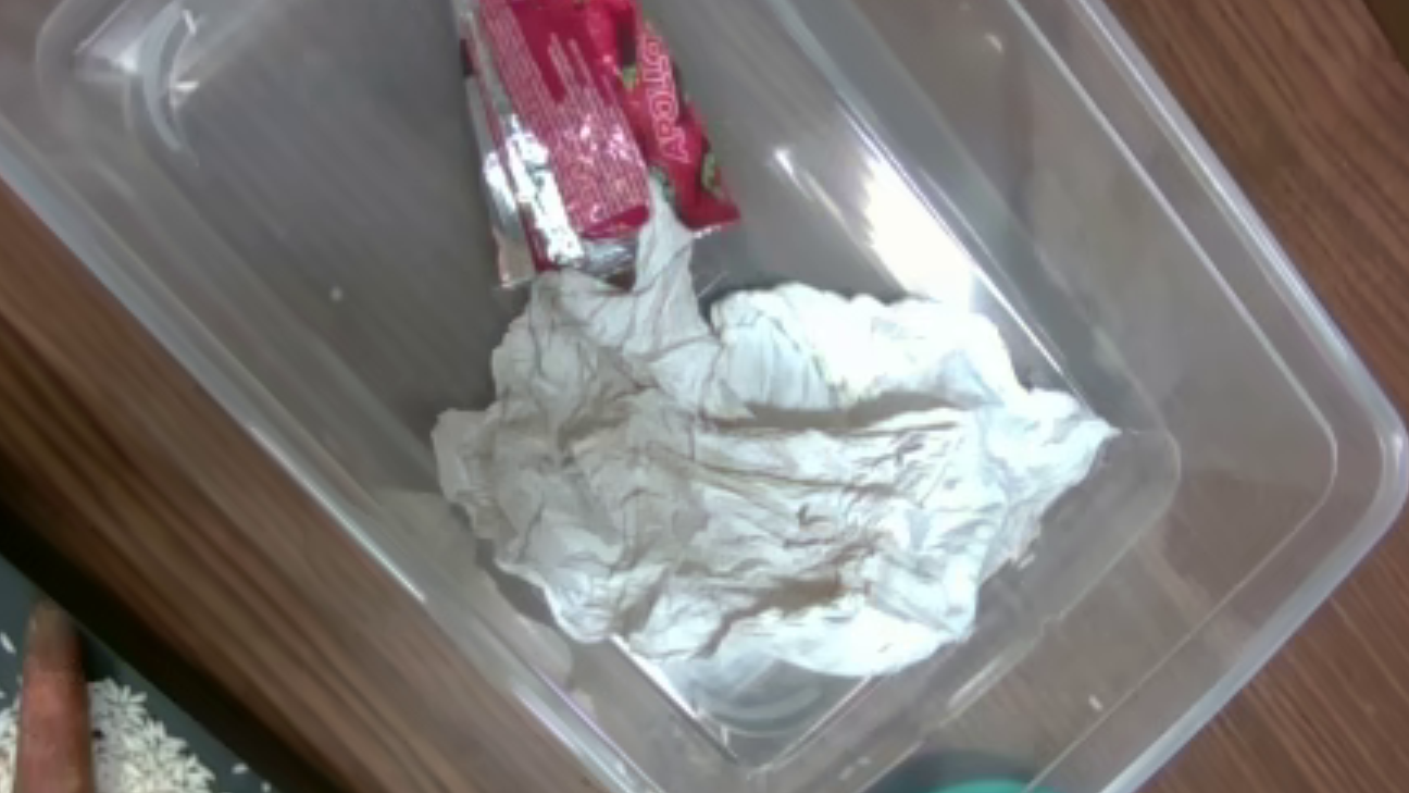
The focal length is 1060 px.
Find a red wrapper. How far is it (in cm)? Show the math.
Position in the image: (591, 128)
Edges: (470, 100), (672, 62)
Size in pixels = √((672 - 470)² + (100 - 62)²) = 206 px
Physical size ≈ 5.5 cm
Depth = focal length · physical size / size in pixels = 1060 · 5.5 / 206 = 28.3 cm
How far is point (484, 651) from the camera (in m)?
0.227
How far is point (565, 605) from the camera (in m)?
0.282
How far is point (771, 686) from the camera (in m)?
0.325
